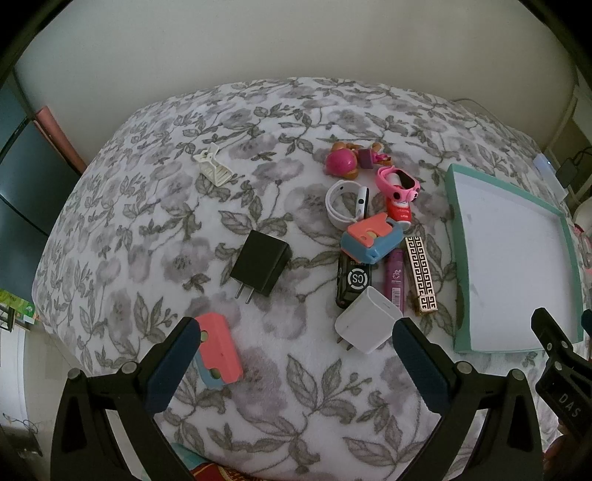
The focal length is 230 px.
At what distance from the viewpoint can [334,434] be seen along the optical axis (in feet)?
0.520

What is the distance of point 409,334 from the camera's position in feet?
0.287

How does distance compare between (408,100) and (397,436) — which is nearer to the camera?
(397,436)

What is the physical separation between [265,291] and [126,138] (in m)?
0.620

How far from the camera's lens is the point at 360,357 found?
0.619ft

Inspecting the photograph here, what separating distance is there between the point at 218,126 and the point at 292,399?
0.445m

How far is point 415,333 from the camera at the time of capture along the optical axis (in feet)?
0.281

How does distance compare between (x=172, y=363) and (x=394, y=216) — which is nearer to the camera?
(x=172, y=363)

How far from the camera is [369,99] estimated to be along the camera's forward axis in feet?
1.171

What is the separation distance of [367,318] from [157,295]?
235 mm

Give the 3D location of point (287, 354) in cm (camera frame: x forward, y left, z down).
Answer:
(19.8, 0.7, 9.3)

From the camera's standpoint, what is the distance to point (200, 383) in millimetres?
190

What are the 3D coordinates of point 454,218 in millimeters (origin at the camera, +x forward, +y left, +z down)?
(221, -190, -43)

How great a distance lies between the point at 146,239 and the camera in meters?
0.275

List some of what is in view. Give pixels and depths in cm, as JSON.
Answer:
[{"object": "coral-and-blue block", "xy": [218, 349], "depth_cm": 18.5}, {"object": "flowered blanket", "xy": [155, 207], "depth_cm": 29.8}, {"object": "white charger", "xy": [368, 320], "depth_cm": 16.6}, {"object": "black charger", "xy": [261, 268], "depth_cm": 20.8}]

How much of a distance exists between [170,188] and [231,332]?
0.801 ft

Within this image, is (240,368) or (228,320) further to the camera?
(228,320)

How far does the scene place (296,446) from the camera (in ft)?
0.514
